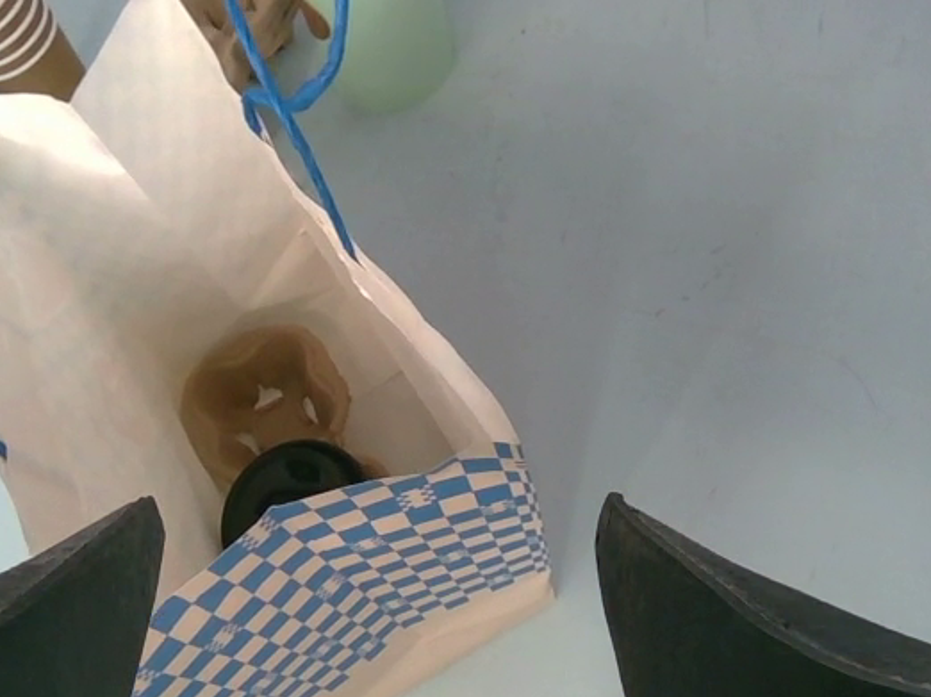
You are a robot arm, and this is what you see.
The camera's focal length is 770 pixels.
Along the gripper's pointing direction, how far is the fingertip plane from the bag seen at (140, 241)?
25.6cm
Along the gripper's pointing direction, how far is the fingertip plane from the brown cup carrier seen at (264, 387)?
29.0cm
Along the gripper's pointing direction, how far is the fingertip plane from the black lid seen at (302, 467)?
16.4cm
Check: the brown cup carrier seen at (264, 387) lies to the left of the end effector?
Yep
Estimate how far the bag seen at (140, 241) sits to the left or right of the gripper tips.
Left 12.9cm
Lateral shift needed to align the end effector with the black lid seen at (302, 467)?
Left 4.2cm
